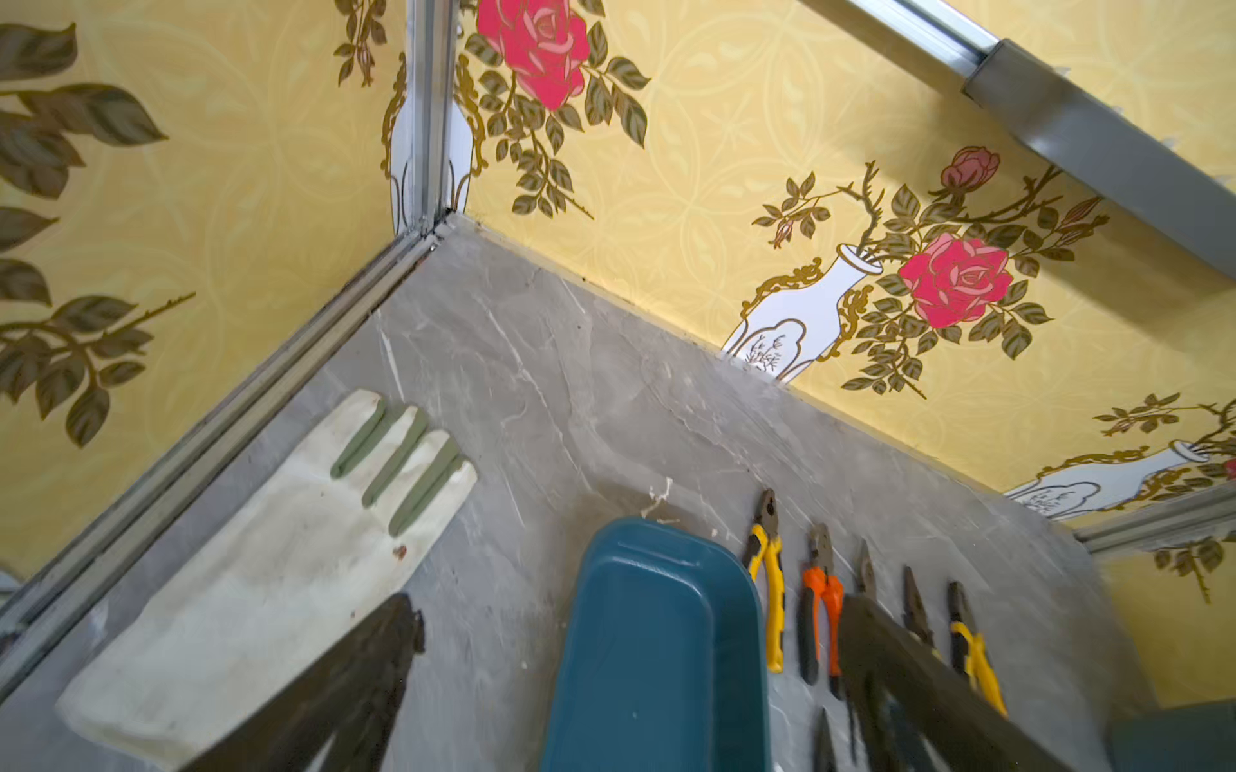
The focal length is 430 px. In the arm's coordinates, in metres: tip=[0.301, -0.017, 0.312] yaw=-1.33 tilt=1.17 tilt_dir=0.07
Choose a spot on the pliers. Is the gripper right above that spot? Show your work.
Pliers: pixel (766, 540)
Spot straight below the gripper: (468, 701)
Error right in the picture ≈ 0.284 m
Error up in the picture ≈ 0.137 m
Picture right, in the arm's axes = (cos(yaw), sin(yaw)) = (cos(-1.33), sin(-1.33)) = (0.238, -0.971)
Picture up, in the arm's axes = (-sin(yaw), cos(yaw)) = (0.971, 0.238)
Move = error right · picture right + error up · picture up = 0.284 · (0.238, -0.971) + 0.137 · (0.971, 0.238) = (0.201, -0.243) m
Target = tip + move = (0.301, -0.017) + (0.201, -0.243) = (0.502, -0.260) m
Length of the move = √(0.201² + (-0.243)²) = 0.315 m
Lined up (within 0.02 m)? 0.315 ≥ 0.02, so no
